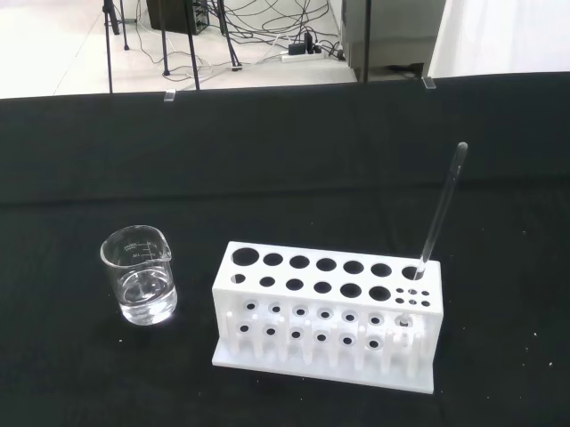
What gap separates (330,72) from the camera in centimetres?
268.8

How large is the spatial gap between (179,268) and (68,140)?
0.385m

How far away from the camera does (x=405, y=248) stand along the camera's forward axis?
0.712 m

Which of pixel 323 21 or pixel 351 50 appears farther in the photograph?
pixel 323 21

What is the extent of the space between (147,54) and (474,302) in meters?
2.625

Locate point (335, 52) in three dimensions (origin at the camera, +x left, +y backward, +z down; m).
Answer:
(-0.246, -2.814, -0.839)

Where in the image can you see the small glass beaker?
(137, 287)

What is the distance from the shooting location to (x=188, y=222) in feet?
2.497

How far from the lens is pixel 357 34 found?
2379 mm

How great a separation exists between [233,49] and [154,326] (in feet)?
8.285

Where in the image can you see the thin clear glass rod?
(439, 209)

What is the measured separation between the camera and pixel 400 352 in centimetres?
56.9

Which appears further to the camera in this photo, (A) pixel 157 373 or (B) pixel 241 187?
(B) pixel 241 187

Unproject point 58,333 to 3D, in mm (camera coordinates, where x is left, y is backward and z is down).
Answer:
(259, -621, 135)

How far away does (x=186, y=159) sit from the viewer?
0.880 meters

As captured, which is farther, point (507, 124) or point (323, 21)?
point (323, 21)

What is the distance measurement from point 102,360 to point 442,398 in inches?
14.05

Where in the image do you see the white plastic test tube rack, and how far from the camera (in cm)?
[325,314], 54.8 cm

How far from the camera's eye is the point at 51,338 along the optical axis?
616 millimetres

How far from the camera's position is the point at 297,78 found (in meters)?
2.652
